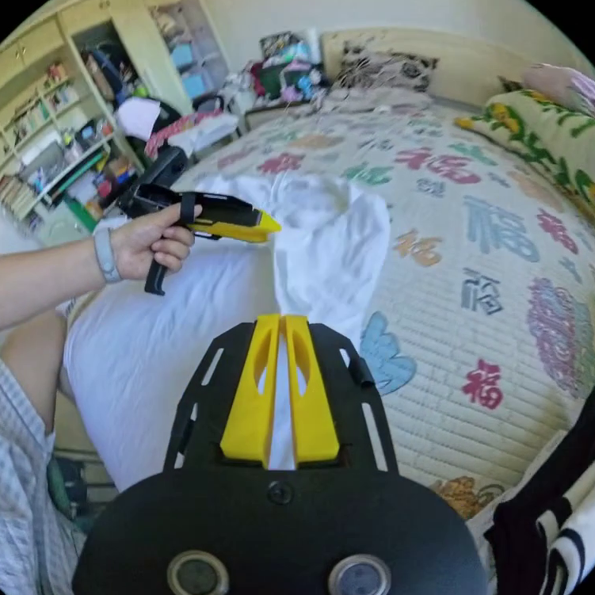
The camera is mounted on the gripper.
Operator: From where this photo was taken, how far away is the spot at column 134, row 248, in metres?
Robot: 0.218 metres
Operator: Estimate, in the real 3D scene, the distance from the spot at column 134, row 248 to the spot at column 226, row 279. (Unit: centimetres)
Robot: 14.2 centimetres
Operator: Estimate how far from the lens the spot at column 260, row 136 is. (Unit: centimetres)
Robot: 89.7 centimetres
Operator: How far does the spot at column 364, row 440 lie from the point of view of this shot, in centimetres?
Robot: 5.7 centimetres
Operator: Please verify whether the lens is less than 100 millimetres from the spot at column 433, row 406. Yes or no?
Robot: no
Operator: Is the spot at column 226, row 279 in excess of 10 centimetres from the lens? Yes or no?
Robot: yes
